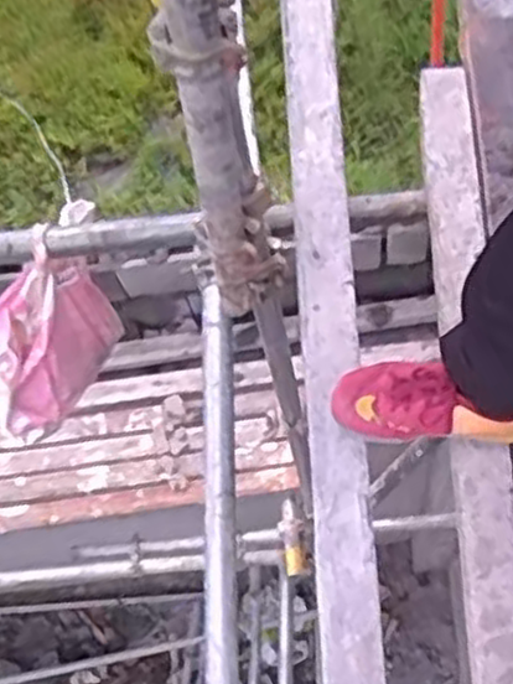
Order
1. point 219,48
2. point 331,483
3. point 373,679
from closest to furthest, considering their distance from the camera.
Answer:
point 219,48 → point 373,679 → point 331,483

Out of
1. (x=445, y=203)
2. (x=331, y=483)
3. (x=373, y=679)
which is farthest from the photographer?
(x=445, y=203)

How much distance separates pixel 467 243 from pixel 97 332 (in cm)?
70.4

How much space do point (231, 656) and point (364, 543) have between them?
0.875 feet

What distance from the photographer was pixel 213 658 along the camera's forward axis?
4.038ft

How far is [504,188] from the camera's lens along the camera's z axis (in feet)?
4.647

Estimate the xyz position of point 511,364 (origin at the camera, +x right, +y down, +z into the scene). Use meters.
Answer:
(0.278, 0.025, 0.951)

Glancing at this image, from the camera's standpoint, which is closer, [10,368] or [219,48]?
[219,48]

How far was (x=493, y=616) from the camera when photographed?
1.119m

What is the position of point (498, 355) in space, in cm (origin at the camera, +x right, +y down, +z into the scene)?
(26.5, 1.5, 95.4)

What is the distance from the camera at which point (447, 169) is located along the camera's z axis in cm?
143.5

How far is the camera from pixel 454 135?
146.3 centimetres

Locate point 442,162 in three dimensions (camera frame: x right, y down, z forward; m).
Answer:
(0.299, -0.278, 1.442)

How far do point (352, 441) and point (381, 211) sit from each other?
1.437ft

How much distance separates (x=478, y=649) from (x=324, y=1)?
1.127m

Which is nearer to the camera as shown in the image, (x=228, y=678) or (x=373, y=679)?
(x=373, y=679)

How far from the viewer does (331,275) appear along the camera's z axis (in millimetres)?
1347

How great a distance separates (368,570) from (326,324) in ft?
1.214

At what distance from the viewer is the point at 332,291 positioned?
1.335m

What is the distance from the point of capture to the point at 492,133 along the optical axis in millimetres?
1471

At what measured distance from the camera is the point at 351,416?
1.211 m

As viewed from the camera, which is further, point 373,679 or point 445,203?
point 445,203

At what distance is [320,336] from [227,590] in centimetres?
39.8
